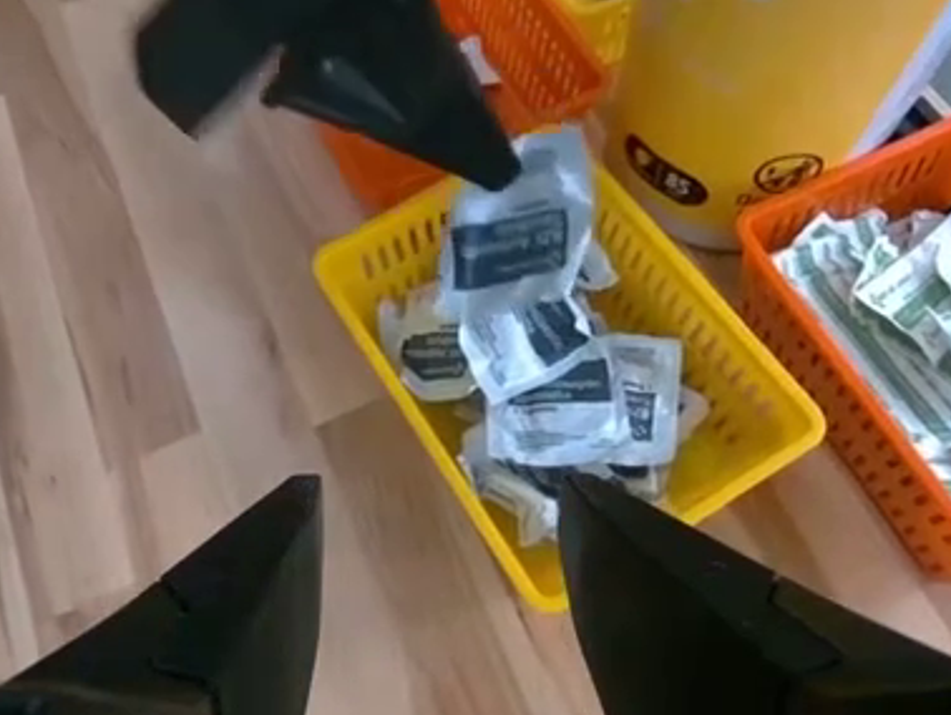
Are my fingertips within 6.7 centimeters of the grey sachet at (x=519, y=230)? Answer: no
